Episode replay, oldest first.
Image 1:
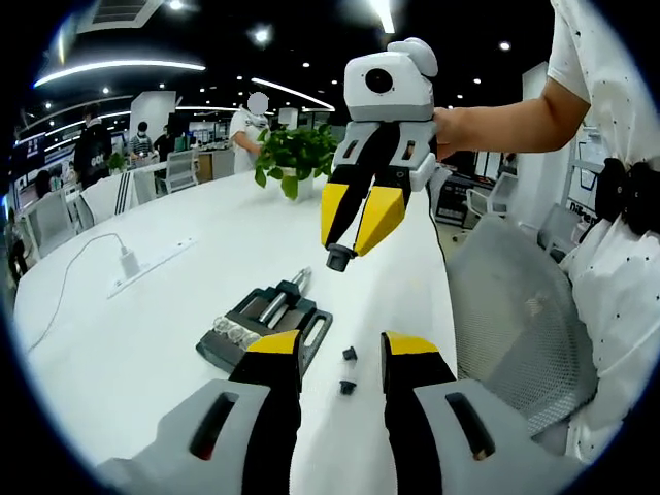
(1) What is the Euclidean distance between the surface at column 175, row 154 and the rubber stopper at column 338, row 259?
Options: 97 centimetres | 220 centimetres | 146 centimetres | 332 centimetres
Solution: 332 centimetres
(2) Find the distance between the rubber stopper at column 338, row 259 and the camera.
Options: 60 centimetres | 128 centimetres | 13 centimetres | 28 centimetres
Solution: 13 centimetres
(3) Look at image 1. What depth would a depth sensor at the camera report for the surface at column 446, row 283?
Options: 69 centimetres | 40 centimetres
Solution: 40 centimetres
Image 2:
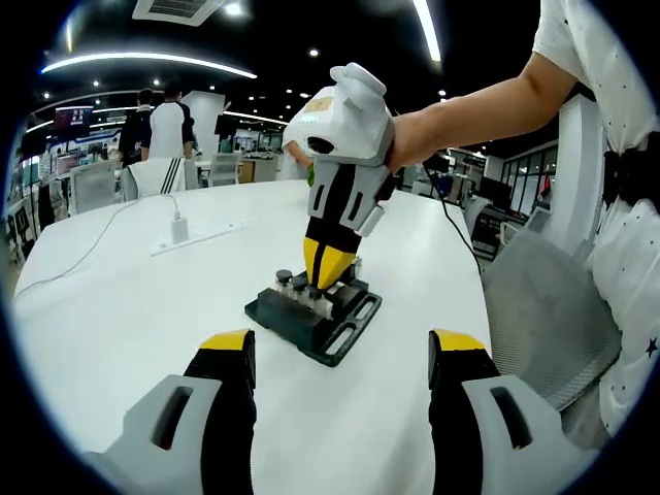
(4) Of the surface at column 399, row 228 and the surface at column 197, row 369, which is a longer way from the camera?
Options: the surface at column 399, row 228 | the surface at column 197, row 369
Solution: the surface at column 399, row 228
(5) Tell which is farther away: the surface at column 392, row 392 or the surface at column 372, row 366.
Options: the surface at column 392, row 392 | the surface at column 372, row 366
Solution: the surface at column 372, row 366
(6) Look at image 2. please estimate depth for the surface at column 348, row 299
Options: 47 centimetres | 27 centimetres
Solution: 27 centimetres
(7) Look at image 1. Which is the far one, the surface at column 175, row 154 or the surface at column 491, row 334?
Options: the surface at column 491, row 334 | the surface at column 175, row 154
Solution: the surface at column 175, row 154
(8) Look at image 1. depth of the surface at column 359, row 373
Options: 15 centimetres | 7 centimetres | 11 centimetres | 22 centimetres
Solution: 22 centimetres
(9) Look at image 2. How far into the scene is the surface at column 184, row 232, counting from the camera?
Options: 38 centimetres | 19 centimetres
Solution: 38 centimetres
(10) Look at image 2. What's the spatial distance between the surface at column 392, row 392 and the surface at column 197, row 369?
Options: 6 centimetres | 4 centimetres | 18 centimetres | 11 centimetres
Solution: 18 centimetres
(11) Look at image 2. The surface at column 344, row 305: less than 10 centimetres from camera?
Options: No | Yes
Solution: No
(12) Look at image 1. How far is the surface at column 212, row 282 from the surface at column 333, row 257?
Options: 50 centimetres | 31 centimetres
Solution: 31 centimetres
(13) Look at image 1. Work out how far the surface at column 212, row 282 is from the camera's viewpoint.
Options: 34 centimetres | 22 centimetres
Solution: 34 centimetres
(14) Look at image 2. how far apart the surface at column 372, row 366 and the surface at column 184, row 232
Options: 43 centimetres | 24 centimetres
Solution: 43 centimetres
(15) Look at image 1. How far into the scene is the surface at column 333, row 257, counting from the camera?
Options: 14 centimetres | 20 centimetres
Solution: 14 centimetres
